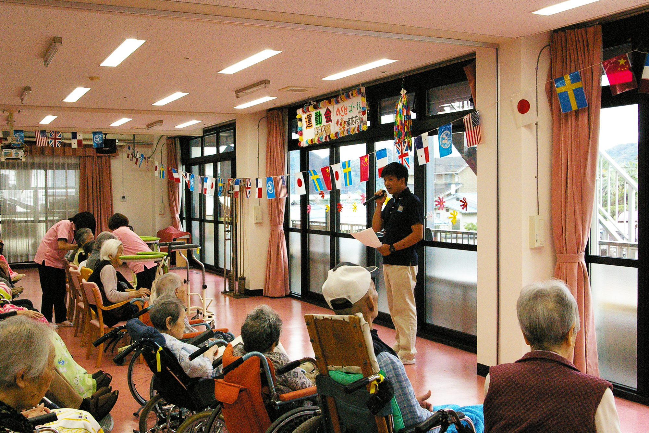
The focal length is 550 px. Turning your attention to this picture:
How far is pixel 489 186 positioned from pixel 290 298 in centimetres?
443

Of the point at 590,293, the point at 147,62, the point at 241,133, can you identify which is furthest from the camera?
the point at 241,133

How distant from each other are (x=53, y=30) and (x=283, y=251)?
16.1ft

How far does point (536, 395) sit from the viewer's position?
160 cm

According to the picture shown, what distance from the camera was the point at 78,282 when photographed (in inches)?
220

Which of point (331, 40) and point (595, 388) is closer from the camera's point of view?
point (595, 388)

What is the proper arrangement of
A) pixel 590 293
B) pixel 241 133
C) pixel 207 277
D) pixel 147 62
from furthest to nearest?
pixel 207 277 → pixel 241 133 → pixel 147 62 → pixel 590 293

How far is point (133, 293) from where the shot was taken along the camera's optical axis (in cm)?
522

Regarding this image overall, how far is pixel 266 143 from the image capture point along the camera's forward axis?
8430mm

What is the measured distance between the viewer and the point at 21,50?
439 cm

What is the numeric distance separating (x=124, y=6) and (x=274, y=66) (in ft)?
6.08

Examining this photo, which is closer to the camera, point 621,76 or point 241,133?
point 621,76

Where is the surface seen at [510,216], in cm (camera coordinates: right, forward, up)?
(145, 428, 0)

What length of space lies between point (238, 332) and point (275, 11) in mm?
3695

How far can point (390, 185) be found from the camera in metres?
4.97

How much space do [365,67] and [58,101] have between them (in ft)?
13.6

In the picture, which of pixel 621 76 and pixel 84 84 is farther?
pixel 84 84

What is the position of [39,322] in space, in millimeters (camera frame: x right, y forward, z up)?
(-980, 1891, -365)

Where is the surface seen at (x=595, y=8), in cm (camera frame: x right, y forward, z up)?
(171, 347, 131)

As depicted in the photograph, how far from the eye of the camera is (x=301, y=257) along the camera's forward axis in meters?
8.15

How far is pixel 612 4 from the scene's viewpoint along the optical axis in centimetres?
339

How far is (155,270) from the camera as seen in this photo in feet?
21.7

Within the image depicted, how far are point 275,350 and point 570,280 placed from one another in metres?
2.43
